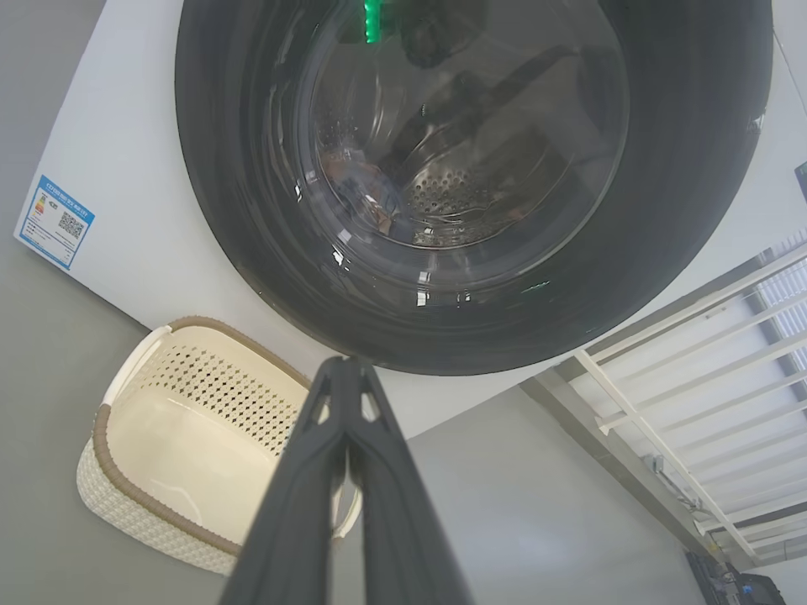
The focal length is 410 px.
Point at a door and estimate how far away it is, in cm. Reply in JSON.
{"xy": [241, 211], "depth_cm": 39.1}
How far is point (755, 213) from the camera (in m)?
0.36
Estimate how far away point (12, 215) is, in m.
0.53
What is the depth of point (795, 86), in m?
0.30
